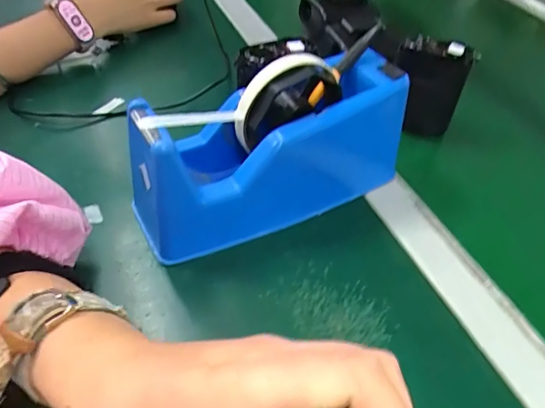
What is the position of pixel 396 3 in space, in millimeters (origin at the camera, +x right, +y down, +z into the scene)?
(299, -483, 1118)

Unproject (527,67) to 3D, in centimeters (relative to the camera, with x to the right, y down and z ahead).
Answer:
(50.2, -26.9, 91.4)

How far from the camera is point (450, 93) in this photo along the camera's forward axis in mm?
429

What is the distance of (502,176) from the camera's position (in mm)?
1053

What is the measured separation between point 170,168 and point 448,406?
0.678 feet

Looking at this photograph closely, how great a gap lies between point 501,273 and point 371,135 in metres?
0.95

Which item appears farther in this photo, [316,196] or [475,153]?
[475,153]

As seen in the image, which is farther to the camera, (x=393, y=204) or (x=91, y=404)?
(x=393, y=204)

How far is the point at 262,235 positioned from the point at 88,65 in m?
0.32

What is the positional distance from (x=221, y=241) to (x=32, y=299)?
0.14 meters

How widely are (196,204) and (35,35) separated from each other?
1.025 ft

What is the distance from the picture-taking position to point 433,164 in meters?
1.04

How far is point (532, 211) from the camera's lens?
3.492 ft

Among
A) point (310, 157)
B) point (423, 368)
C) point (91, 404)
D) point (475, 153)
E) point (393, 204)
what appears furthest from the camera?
point (475, 153)

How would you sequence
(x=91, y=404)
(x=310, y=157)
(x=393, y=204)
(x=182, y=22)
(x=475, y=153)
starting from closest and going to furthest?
(x=91, y=404) < (x=310, y=157) < (x=393, y=204) < (x=182, y=22) < (x=475, y=153)

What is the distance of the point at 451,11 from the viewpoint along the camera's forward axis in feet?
3.53

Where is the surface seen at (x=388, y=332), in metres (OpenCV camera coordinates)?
(0.072, 0.080, 0.290)

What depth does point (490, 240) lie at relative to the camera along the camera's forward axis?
3.615 feet

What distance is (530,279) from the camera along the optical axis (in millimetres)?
1104

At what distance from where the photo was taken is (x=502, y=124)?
39.25 inches

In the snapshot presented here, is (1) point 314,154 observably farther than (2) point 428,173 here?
No

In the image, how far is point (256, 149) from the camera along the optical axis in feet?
0.99

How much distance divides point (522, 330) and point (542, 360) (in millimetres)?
20
